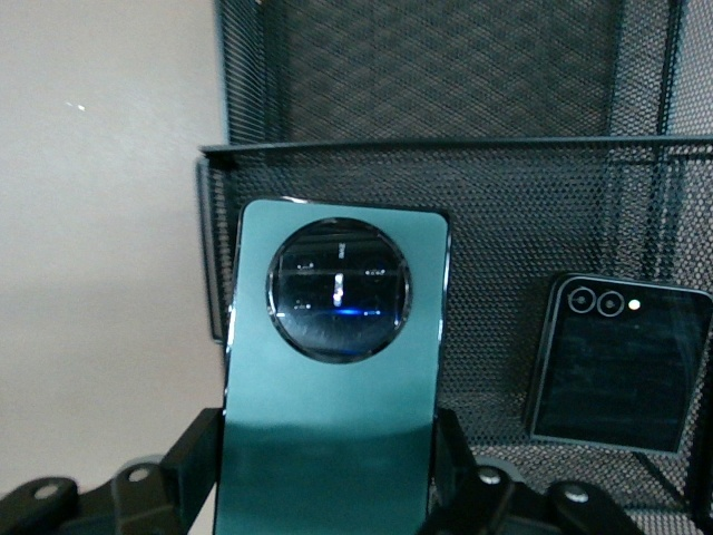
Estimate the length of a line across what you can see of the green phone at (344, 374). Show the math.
True size ≈ 6.8 cm
Opposite edges: (227, 365), (436, 382)
Apparent size = √((436 − 227)² + (382 − 365)²) = 210 px
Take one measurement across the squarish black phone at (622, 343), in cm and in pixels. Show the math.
True size ≈ 8.1 cm
Opposite edges: (602, 445), (635, 282)
Apparent size = √((635 − 602)² + (445 − 282)²) = 166 px
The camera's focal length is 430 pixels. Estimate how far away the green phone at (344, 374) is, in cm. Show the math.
Distance from the camera = focal length × true size / apparent size = 430 × 6.8 / 210 = 13.9 cm
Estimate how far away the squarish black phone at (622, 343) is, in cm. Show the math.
Distance from the camera = focal length × true size / apparent size = 430 × 8.1 / 166 = 21.0 cm
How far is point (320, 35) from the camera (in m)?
0.306
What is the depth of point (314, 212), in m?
0.138
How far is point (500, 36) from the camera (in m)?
0.303
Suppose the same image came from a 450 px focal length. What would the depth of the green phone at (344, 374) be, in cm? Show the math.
Distance from the camera = focal length × true size / apparent size = 450 × 6.8 / 210 = 14.6 cm
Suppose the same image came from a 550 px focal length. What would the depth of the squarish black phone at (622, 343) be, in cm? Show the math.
Distance from the camera = focal length × true size / apparent size = 550 × 8.1 / 166 = 26.8 cm
